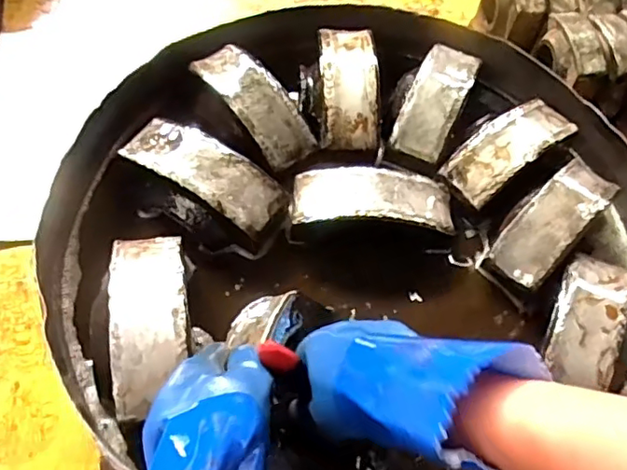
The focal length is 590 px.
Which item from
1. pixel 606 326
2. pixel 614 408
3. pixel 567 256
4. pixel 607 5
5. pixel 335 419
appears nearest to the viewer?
pixel 614 408

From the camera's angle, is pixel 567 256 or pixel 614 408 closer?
pixel 614 408

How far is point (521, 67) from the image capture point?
2.186ft

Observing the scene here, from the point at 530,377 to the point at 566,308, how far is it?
0.640 feet

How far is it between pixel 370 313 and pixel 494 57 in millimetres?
345

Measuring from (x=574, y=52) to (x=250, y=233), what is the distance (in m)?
0.782

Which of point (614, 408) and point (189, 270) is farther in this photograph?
point (189, 270)

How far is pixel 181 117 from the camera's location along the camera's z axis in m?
0.666

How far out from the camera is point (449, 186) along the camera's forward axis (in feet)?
1.986

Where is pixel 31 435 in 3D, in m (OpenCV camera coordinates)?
(-0.391, 0.280, 0.847)

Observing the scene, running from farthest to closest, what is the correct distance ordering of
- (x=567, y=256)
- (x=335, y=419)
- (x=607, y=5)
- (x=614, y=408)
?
(x=607, y=5)
(x=567, y=256)
(x=335, y=419)
(x=614, y=408)

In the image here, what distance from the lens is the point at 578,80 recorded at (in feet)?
3.381

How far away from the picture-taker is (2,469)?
2.678ft

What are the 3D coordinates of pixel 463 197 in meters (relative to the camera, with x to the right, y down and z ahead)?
(0.156, -0.039, 0.602)

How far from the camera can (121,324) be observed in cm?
47.0

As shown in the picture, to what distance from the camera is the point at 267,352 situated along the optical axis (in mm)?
421

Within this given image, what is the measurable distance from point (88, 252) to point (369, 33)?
1.274ft

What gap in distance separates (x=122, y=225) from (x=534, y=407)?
0.433 m

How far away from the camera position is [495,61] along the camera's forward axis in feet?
2.234

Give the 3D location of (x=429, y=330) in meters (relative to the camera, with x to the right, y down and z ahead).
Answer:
(0.112, 0.092, 0.559)

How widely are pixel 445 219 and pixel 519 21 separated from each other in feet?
2.336

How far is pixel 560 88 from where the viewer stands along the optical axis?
644mm

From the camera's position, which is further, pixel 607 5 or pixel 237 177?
pixel 607 5
